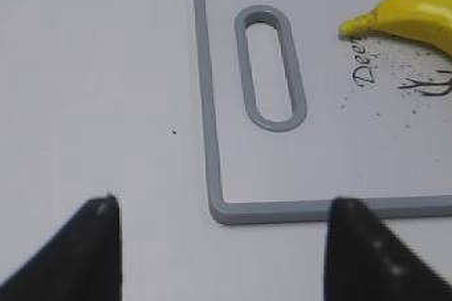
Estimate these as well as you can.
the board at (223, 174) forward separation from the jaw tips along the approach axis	250 mm.
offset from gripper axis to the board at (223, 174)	Right 3 mm; down 124 mm.
